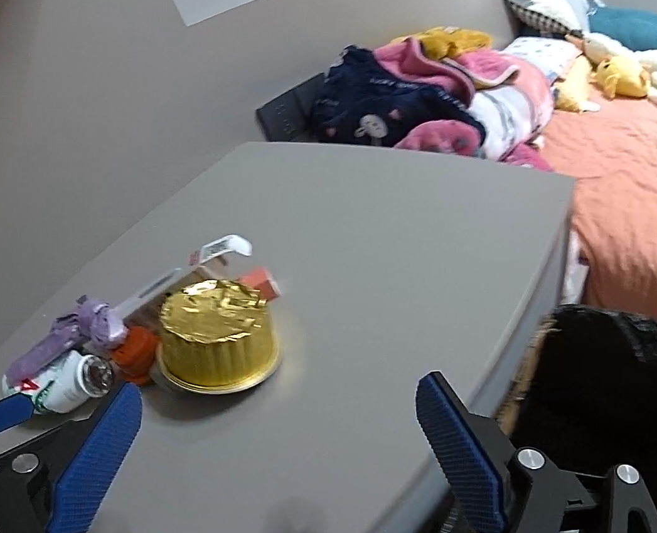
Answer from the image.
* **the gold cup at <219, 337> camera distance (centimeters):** 20.6
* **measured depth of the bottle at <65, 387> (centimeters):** 23.0
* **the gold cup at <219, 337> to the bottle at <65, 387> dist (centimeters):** 14.7
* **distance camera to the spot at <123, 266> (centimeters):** 42.0
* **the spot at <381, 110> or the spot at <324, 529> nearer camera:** spot at <324, 529>
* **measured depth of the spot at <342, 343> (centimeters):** 23.6
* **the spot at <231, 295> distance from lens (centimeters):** 24.0
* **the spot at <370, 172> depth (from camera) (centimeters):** 38.8
